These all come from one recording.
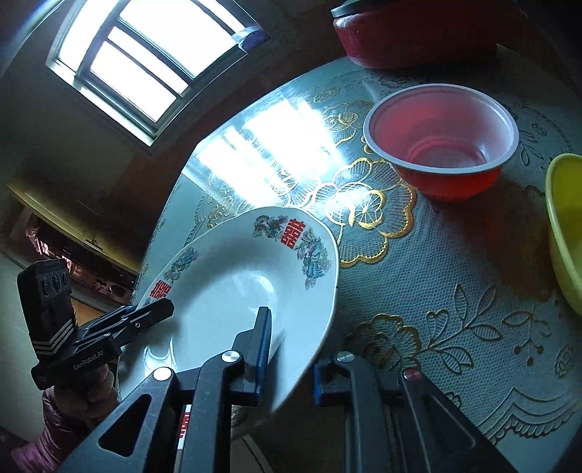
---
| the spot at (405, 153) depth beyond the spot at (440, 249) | 2.9 cm |
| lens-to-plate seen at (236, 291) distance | 17.4 cm |
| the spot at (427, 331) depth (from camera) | 11.0 cm |
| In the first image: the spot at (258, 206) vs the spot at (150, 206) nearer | the spot at (258, 206) |
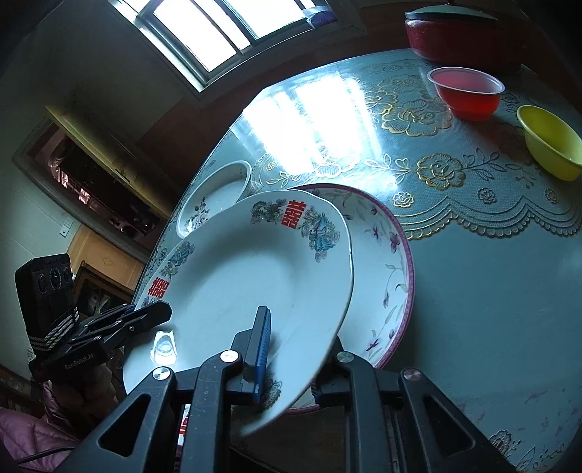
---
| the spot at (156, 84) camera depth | 123.0 cm |
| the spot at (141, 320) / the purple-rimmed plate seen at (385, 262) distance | 20.0 cm |
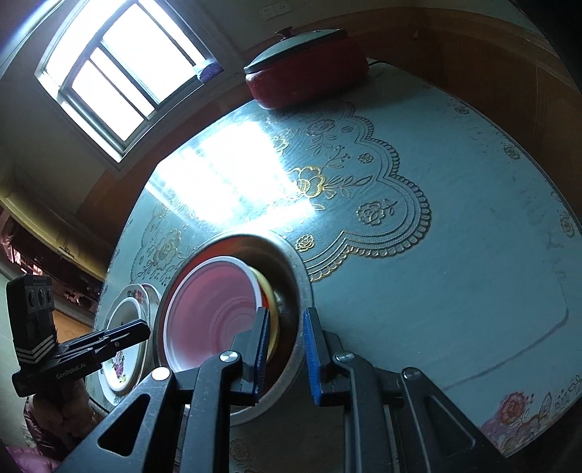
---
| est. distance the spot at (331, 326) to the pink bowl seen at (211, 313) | 10.4 cm |
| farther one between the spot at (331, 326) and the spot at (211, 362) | the spot at (331, 326) |
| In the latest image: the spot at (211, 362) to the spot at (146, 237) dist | 51.3 cm |
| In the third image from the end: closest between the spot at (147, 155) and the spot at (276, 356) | the spot at (276, 356) |
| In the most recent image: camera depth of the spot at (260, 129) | 46.5 cm |
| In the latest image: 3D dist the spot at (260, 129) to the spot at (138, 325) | 46.9 cm |
